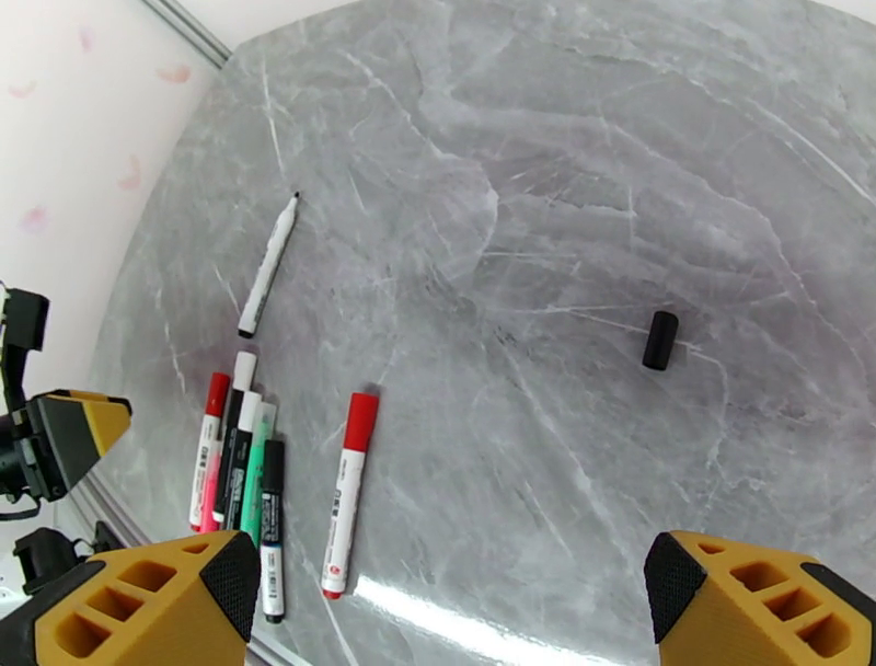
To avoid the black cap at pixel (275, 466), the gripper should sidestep right.
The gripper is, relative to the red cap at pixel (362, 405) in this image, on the right.
